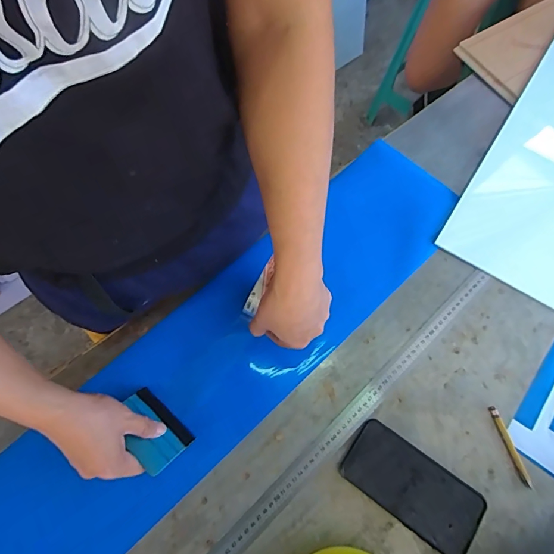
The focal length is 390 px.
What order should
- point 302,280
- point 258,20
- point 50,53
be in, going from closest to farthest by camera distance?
1. point 50,53
2. point 258,20
3. point 302,280

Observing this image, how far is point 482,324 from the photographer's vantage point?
0.555 meters

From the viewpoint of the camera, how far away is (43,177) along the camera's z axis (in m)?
0.250

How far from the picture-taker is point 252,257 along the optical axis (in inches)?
22.64

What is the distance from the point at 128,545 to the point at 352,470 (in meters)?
0.280

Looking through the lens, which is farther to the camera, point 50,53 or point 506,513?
point 506,513

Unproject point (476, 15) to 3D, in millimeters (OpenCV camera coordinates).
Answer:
(462, -607, 904)

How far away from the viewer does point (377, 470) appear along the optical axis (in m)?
0.483

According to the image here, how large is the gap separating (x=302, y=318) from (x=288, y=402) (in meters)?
0.157

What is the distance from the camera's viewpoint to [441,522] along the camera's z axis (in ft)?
1.512

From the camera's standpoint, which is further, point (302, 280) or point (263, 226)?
point (263, 226)

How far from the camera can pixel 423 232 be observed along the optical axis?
61.1 centimetres

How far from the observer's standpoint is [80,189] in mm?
274

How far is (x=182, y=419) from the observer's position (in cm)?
50.9

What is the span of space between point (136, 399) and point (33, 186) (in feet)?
1.109

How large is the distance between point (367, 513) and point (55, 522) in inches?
14.89

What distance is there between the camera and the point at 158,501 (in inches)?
18.69

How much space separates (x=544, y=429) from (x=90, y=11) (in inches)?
24.74

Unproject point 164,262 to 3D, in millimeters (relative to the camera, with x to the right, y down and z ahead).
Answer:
(-133, -17, 463)

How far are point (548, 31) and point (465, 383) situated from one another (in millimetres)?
692

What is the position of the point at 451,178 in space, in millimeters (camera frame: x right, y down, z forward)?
(286, -161, 638)

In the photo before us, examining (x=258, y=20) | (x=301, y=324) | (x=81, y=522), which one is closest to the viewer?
(x=258, y=20)
